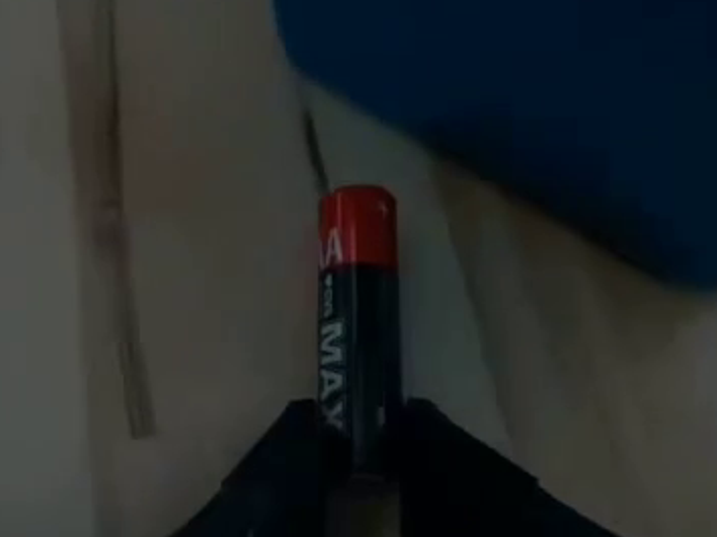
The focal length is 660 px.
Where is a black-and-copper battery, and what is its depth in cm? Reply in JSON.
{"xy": [359, 335], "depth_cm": 9.7}
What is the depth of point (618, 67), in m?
0.078
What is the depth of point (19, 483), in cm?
9.5
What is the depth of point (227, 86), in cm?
11.5
